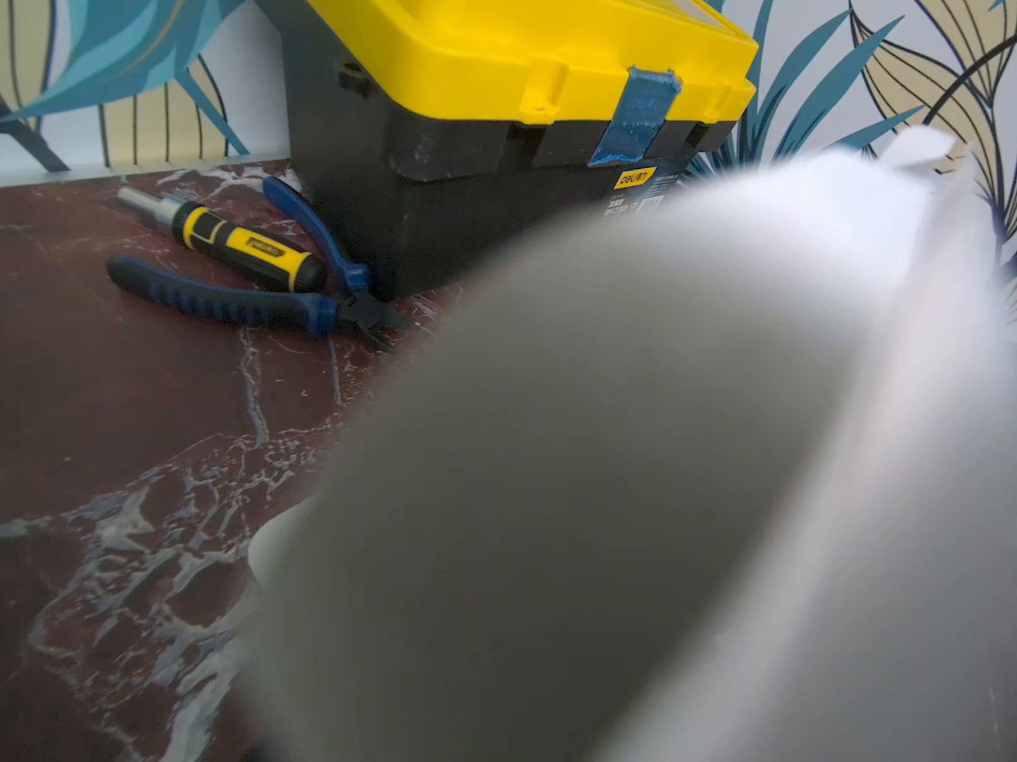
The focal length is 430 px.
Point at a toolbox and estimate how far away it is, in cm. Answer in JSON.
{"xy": [473, 115], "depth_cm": 19.7}
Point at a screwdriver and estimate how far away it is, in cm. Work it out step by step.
Pixel: (262, 255)
Edge pixels: (123, 187), (323, 287)
Size in pixels = √((323 − 123)² + (287 − 187)²) = 224 px
Real size ≈ 12.5 cm
Distance = focal length × real size / size in pixels = 430 × 12.5 / 224 = 24.0 cm
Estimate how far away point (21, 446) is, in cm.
18.0
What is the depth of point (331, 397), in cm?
24.3
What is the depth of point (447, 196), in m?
0.238
